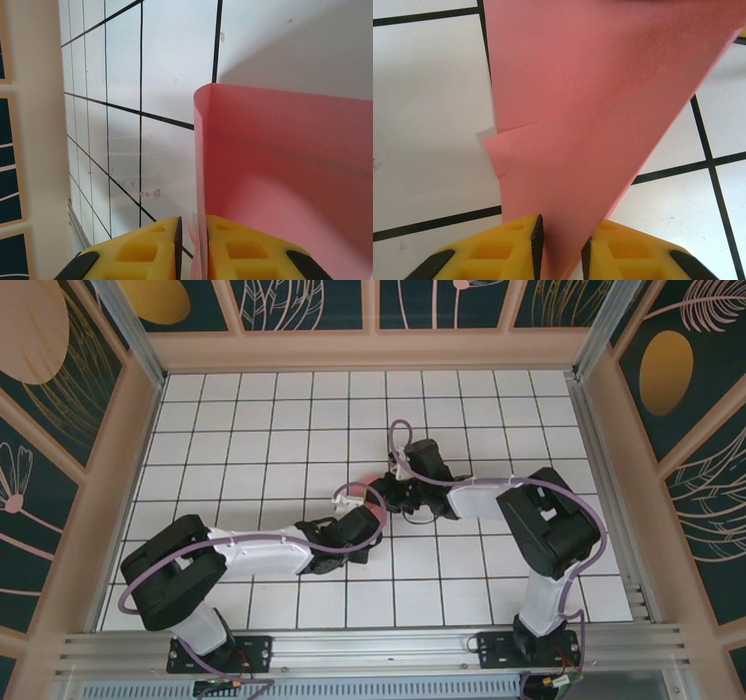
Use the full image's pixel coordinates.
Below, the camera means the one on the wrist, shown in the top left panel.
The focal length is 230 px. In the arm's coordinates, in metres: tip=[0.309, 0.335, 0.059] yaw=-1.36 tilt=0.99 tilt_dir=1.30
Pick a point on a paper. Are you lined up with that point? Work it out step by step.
Paper: at (280, 175)
Spot straight below the gripper: (261, 203)
Gap right in the image ≈ 0.011 m
Gap up in the image ≈ 0.017 m
Image right, in the arm's axes = (cos(yaw), sin(yaw)) = (cos(-1.36), sin(-1.36)) = (0.209, -0.978)
Image up, in the arm's axes = (-sin(yaw), cos(yaw)) = (0.978, 0.209)
Move = gap right · image right + gap up · image up = 0.011 · (0.209, -0.978) + 0.017 · (0.978, 0.209) = (0.019, -0.007) m
New position = tip + move = (0.309, 0.335) + (0.019, -0.007) = (0.328, 0.328) m
Length of the move = √(0.019² + (-0.007)²) = 0.02025 m
Lined up (within 0.02 m)? 0.02025 ≥ 0.02, so no
